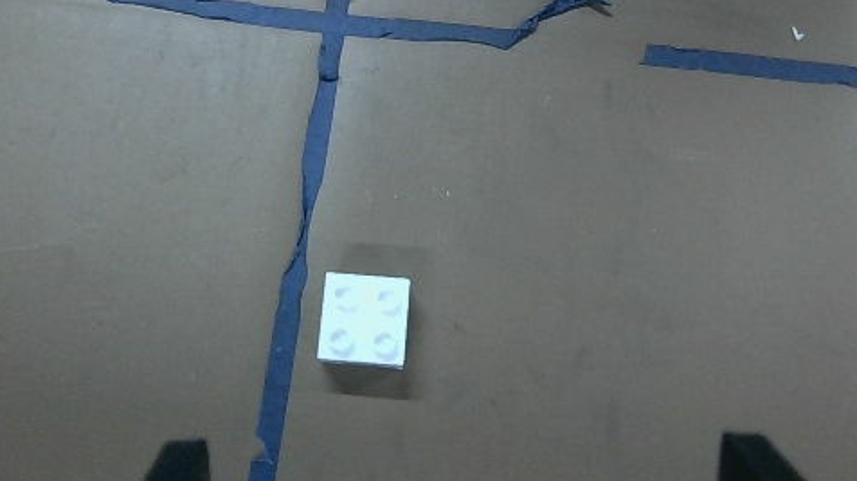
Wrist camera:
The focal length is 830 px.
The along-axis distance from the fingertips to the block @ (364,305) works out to 5.7 in.
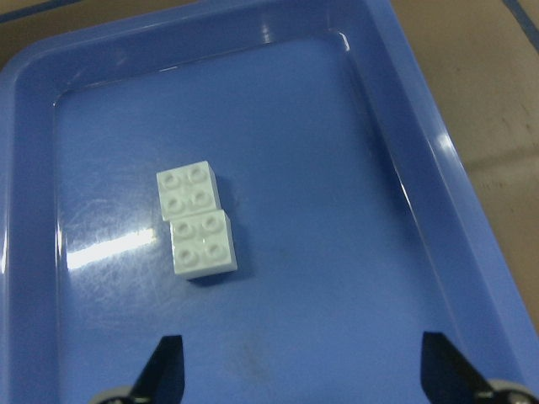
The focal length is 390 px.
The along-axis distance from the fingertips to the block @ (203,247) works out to 2.4 in.
